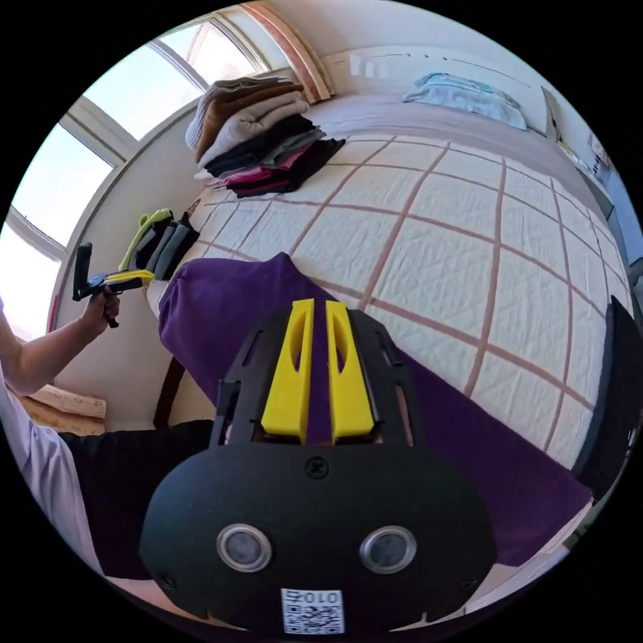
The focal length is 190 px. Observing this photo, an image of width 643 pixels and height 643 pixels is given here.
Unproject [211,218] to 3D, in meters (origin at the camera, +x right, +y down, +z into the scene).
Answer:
(-0.459, -0.451, 0.614)

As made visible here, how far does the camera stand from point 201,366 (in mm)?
321

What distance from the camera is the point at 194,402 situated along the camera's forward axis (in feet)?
3.92

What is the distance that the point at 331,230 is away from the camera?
35.2 cm

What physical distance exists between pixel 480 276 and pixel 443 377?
17.0 centimetres

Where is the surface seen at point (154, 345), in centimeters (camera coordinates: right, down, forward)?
(-126.6, 13.1, 106.7)

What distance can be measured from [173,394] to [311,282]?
1.75 metres

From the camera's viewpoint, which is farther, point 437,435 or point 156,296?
point 156,296

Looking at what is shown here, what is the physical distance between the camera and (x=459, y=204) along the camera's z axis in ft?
0.89

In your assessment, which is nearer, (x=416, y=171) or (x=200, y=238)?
(x=416, y=171)

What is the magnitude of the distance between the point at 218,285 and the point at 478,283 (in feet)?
1.62

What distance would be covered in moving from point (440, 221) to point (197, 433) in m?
0.71

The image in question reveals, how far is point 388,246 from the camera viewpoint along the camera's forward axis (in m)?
0.30

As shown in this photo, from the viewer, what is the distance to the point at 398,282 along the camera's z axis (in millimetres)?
271

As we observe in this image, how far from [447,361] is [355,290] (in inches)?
6.71

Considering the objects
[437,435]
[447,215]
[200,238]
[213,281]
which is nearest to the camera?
[437,435]

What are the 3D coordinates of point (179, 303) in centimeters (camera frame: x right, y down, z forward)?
(-35.6, -6.0, 38.6)

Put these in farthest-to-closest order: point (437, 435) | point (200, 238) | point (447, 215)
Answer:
1. point (200, 238)
2. point (447, 215)
3. point (437, 435)

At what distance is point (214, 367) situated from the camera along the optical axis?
0.31 metres

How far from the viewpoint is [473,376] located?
19.4 centimetres

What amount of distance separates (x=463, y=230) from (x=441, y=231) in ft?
0.15

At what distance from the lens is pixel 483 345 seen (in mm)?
200

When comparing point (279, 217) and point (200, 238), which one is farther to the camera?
point (200, 238)
